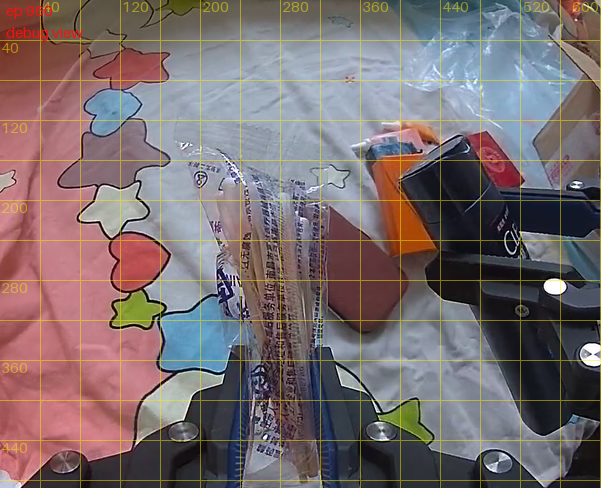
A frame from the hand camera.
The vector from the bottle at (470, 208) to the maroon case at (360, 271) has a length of 6.6 inches.
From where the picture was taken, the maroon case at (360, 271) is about 11.1 inches away.
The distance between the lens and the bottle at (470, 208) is 4.7 inches.
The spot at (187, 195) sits 11.7 inches from the camera.
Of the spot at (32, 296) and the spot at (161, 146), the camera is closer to the spot at (32, 296).
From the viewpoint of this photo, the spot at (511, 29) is 20.2 inches away.
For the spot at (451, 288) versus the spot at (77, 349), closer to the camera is the spot at (451, 288).
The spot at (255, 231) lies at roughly 4.3 inches from the camera.
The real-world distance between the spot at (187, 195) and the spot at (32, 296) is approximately 5.7 inches.
